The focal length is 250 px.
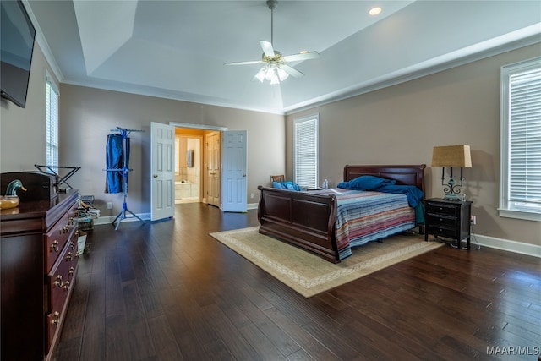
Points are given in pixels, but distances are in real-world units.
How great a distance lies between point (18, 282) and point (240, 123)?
603 cm

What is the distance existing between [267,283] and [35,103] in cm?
344

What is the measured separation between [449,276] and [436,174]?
215cm

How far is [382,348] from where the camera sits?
160 cm

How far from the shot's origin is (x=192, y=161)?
10281 mm

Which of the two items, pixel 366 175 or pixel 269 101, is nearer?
pixel 366 175

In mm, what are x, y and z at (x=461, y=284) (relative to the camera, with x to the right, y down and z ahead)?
(1882, 1022, 2473)

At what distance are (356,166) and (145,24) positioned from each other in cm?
466

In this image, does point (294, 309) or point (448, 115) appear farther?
point (448, 115)

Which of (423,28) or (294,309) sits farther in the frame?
(423,28)

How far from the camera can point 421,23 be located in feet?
11.9

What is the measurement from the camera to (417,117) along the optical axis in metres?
4.46

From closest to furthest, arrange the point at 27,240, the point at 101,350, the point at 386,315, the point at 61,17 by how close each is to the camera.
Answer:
the point at 27,240, the point at 101,350, the point at 386,315, the point at 61,17

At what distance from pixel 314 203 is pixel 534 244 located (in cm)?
289

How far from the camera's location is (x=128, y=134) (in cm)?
526

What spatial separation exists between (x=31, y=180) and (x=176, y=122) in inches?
174

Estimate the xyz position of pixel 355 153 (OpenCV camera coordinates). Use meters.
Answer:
(1.89, -0.60, 5.59)

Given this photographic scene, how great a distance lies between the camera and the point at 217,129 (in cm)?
652

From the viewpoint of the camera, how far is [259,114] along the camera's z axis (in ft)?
23.7

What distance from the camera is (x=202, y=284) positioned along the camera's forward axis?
97.6 inches

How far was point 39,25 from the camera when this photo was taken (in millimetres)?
2939

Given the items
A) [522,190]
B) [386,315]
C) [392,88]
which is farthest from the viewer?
[392,88]

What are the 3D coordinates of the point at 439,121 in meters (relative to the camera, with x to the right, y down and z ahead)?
(2.79, -0.98, 4.16)
